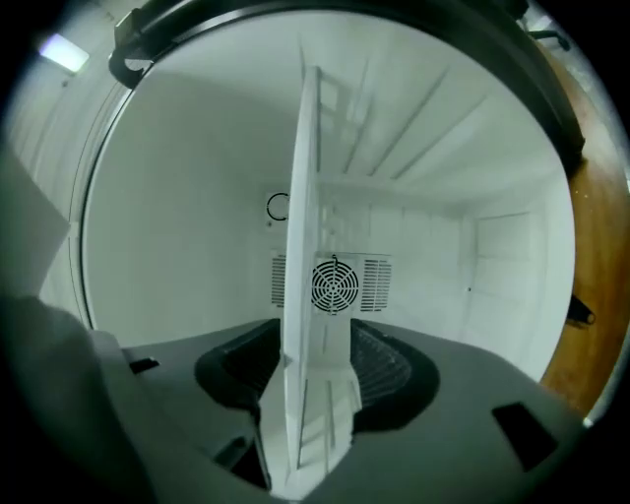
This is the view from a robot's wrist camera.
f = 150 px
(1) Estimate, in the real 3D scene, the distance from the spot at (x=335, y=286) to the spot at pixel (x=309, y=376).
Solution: As the crow flies, the spot at (x=335, y=286) to the spot at pixel (x=309, y=376) is 177mm.
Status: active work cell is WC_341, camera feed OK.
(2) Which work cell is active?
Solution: The active work cell is WC_341.
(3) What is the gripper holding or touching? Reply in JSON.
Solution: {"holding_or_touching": "thin white panel"}
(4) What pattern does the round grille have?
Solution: It has a pattern of concentric rings of dark slots.
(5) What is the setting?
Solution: Inside a white, fridge-like compartment
